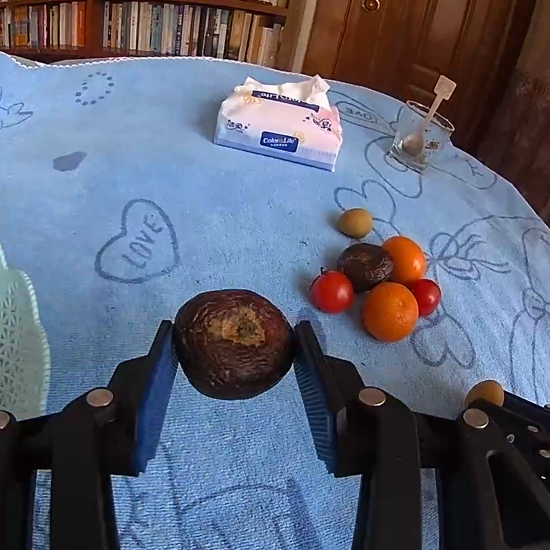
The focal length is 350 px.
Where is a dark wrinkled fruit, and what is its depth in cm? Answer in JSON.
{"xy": [234, 343], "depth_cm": 10.6}
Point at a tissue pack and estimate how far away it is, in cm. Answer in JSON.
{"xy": [279, 132], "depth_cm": 33.6}
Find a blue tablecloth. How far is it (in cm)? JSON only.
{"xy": [180, 165], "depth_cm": 31.7}
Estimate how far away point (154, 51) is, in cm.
125.8
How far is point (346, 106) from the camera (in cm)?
50.0
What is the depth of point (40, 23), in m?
1.272
